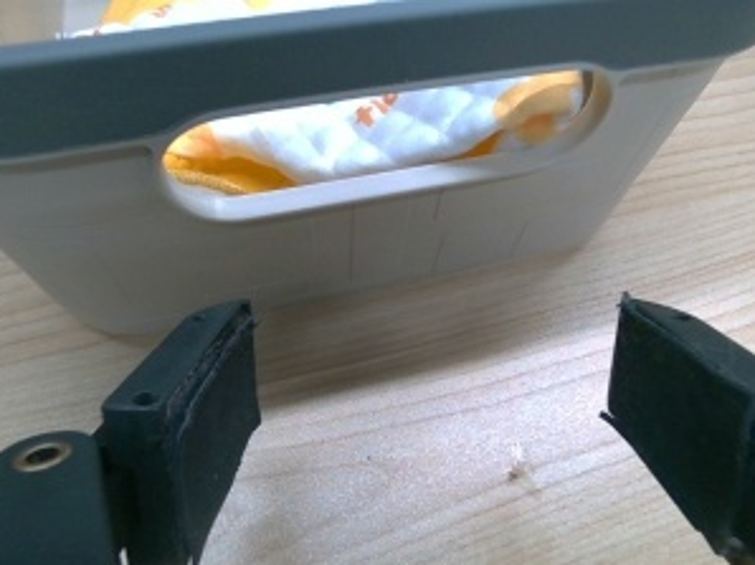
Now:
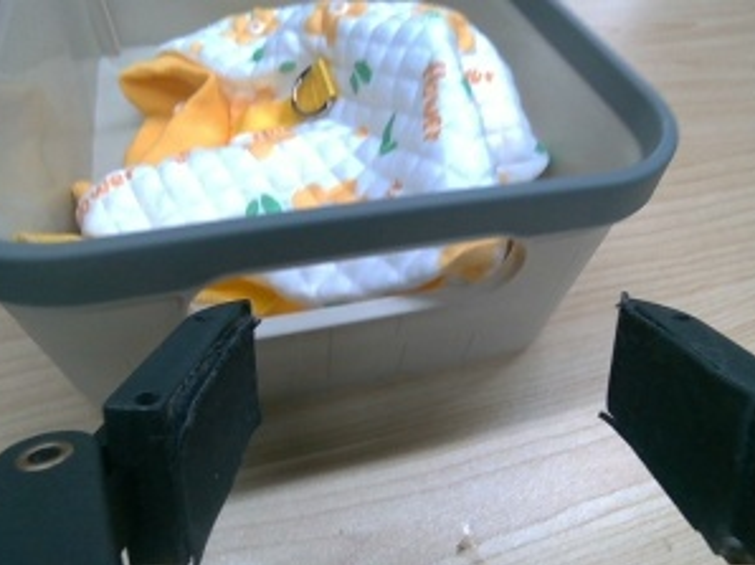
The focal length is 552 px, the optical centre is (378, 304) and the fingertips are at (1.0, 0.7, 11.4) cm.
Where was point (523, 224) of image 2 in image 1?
[611, 48]
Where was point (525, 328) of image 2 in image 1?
[588, 217]
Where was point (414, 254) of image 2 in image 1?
[462, 101]
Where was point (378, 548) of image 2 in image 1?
[415, 476]
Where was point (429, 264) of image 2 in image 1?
[482, 117]
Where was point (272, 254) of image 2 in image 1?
[266, 84]
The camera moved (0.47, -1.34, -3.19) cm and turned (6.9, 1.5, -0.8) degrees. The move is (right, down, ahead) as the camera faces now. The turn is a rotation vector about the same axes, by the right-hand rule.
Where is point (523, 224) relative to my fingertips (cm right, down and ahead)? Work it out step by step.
Same point in image 1: (611, 48)
Lens distortion: small
Without the rotation = (611, 48) rotated by (-6.9, -1.5, 0.8) degrees = (587, 130)
Parallax in y = 130 − 224 = -94 px
Pixels from centre = 130 − 304 = -174 px
Depth = (focal length × move down − pixels from centre × move ahead) / parallax = (552 × (-1.34) − (-174) × (-3.19)) / (-94) = (-739.68 − 555.06) / (-94) = -1294.74 / (-94) = 13.8 cm
Right of the camera = (x − centre x) × depth / focal length = (523 − 378) × 13.8 / 552 = 3.6 cm
Down from the camera = (y − centre y) × depth / focal length = (224 − 304) × 13.8 / 552 = -2.0 cm
From the fingertips = (right, down, depth) − fingertips = (3.6, -2.0, 13.8) − (1.0, 0.7, 11.4) = (2.6, -2.7, 2.4) cm
Would closing now pinch that exact spot? no
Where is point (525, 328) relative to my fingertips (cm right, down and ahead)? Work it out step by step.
Same point in image 1: (588, 217)
Lens distortion: small
Without the rotation = (588, 217) rotated by (-6.9, -1.5, 0.8) degrees = (570, 287)
Parallax in x = 570 − 525 = 45 px
Pixels from centre = 570 − 378 = 192 px
Depth = (focal length × move right − pixels from centre × move ahead) / parallax = (552 × 0.47 − 192 × (-3.19)) / 45 = (259.44 − (-612.48)) / 45 = 871.92 / 45 = 19.4 cm
Right of the camera = (x − centre x) × depth / focal length = (525 − 378) × 19.4 / 552 = 5.2 cm
Down from the camera = (y − centre y) × depth / focal length = (328 − 304) × 19.4 / 552 = 0.8 cm
From the fingertips = (right, down, depth) − fingertips = (5.2, 0.8, 19.4) − (1.0, 0.7, 11.4) = (4.2, 0.1, 8.0) cm
Would closing now pinch that exact spot? no
